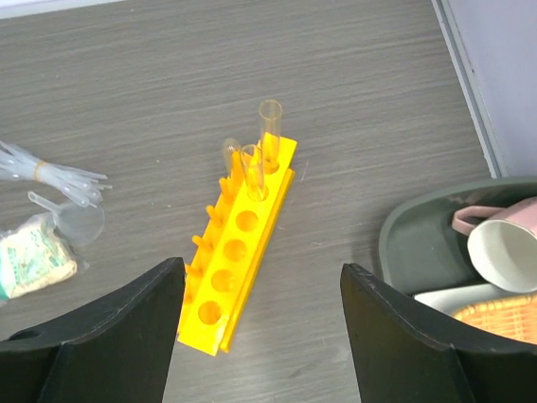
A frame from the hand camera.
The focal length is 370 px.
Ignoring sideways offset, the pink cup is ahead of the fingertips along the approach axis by 15.2cm.
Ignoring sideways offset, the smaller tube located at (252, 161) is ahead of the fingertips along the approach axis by 19.6cm.
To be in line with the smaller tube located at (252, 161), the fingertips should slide 1.3cm to the left.
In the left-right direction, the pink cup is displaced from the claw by 26.8cm to the right.
